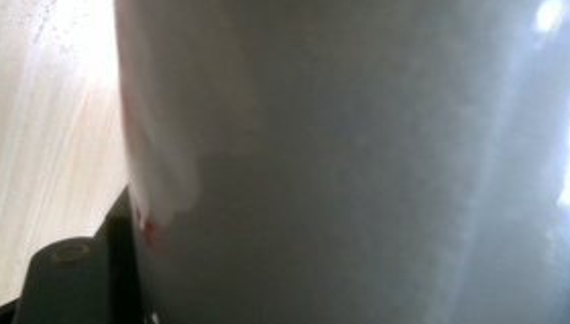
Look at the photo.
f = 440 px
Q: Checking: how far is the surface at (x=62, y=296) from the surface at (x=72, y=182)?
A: ~24.9 centimeters
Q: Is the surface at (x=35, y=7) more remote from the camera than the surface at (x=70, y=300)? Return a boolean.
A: true
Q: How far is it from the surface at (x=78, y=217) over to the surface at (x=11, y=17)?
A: ~16.0 centimeters
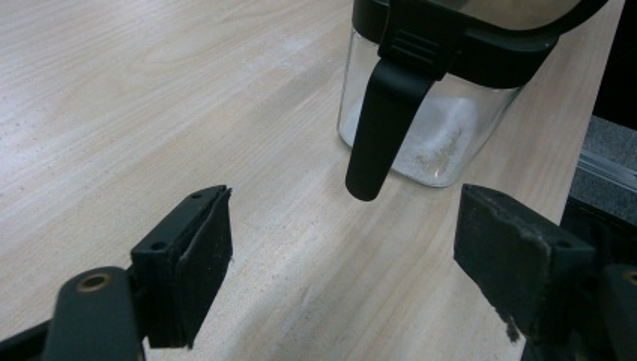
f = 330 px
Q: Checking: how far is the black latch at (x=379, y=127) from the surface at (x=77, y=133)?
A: ~16.5 centimeters
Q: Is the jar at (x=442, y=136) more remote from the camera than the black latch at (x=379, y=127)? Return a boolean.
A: true
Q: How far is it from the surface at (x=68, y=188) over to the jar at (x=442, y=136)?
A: ~17.6 centimeters
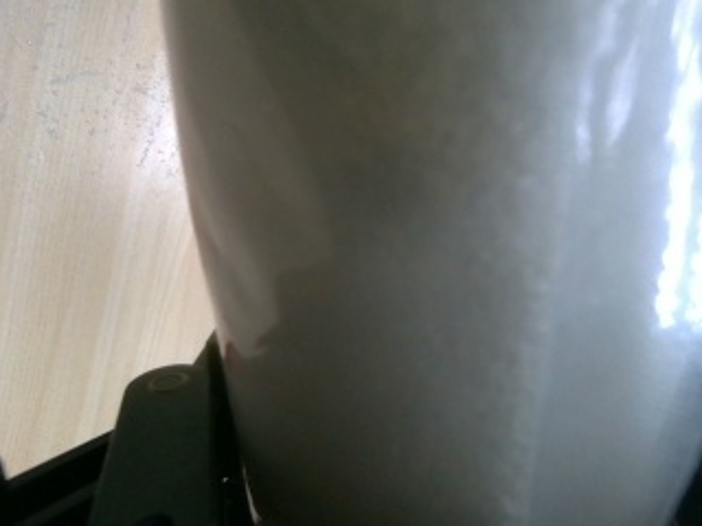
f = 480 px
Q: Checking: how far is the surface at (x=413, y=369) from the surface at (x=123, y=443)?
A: ~3.9 centimeters
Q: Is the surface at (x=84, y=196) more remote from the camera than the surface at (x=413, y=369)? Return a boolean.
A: true
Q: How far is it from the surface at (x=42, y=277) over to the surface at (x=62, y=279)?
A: ~1.0 centimeters
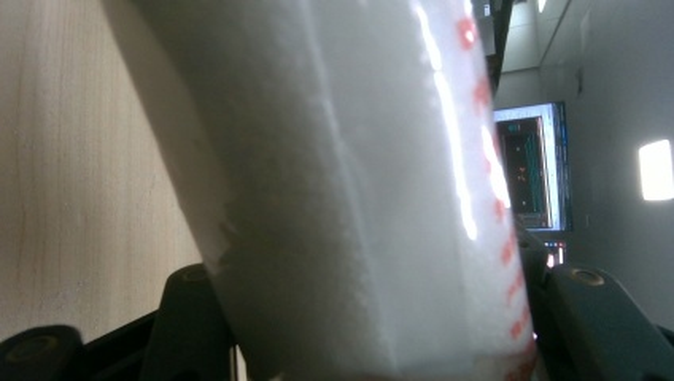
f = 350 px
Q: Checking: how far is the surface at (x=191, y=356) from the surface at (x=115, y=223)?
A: ~12.4 centimeters
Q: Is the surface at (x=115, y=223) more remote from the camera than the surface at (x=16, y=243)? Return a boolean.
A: true
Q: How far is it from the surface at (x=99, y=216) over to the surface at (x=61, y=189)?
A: ~1.8 centimeters
